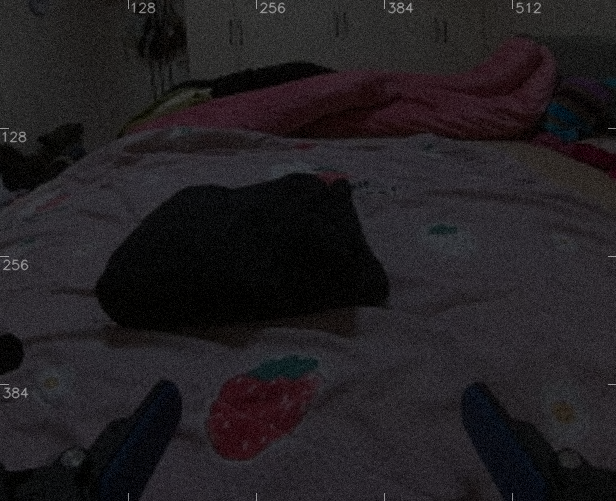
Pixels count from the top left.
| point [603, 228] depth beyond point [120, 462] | 26.8 cm |
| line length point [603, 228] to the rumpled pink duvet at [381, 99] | 83.0 cm |
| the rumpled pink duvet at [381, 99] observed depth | 101.4 cm |
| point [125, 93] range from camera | 294.4 cm |
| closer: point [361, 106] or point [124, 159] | point [124, 159] |
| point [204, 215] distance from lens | 26.0 cm |
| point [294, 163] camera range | 63.7 cm |
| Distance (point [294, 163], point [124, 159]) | 42.2 cm |
